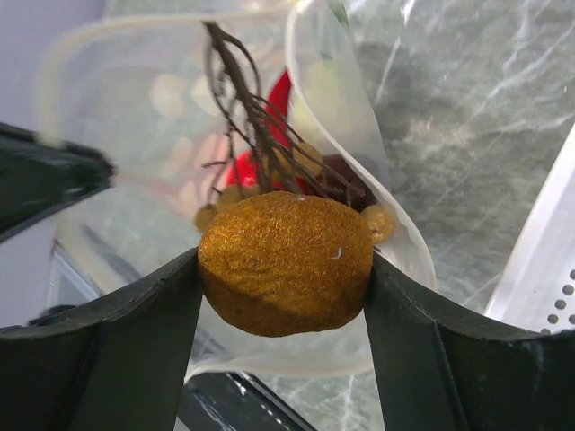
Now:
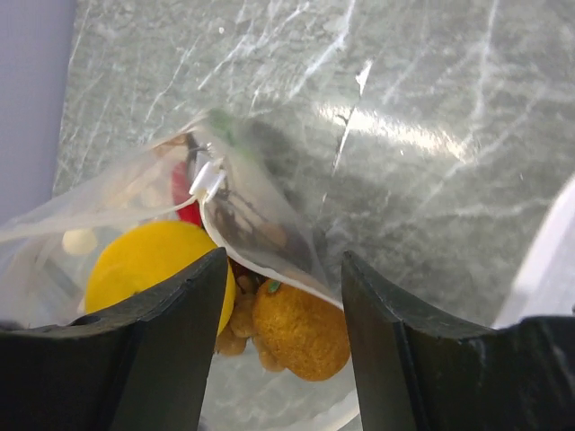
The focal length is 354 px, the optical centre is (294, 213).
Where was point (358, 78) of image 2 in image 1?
[402, 10]
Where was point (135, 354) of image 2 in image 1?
on the gripper
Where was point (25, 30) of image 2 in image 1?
out of view
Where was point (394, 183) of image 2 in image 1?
[437, 107]
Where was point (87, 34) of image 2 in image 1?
out of view
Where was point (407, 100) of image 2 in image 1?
[452, 26]
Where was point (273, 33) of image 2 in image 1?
out of view
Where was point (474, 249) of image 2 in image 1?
[516, 163]
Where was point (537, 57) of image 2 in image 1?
out of view
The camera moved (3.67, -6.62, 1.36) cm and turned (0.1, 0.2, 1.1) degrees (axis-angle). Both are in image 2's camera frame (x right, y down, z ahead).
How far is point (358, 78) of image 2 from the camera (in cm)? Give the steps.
In image 1: (402, 10)
Lens distortion: small
With the camera's turn undone = (402, 10) rotated by (-0.1, -0.2, -1.1) degrees = (397, 9)
Disparity in y = 9 - 78 = -69 px
Pixels from centre = 9 - 213 = -204 px
Depth = (focal length * move down - pixels from centre * move ahead) / disparity = (354 * (-6.62) - (-204) * 1.36) / (-69) = (-2343.48 - (-277.44)) / (-69) = -2066.04 / (-69) = 29.9 cm
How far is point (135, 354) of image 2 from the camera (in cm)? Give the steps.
In image 1: it moves with the camera, so can't triangulate
Estimated depth: about 6.7 cm
